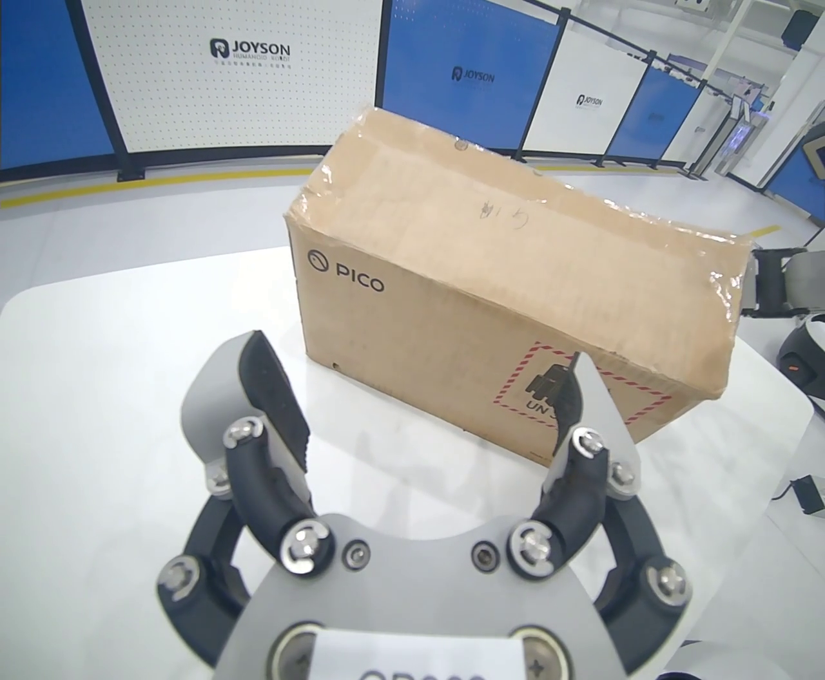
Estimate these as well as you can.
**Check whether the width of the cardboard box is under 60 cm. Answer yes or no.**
yes

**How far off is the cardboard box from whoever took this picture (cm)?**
Close to 19.8 cm.

